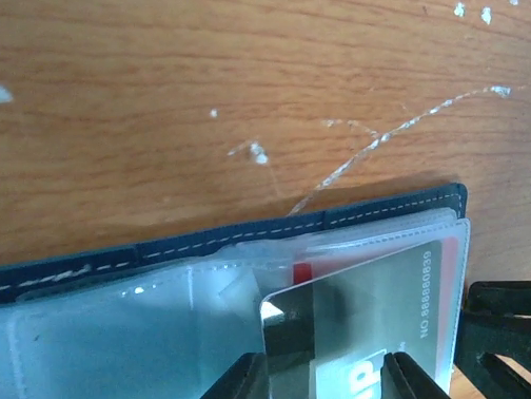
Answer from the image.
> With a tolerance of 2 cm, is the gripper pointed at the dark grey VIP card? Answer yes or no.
yes
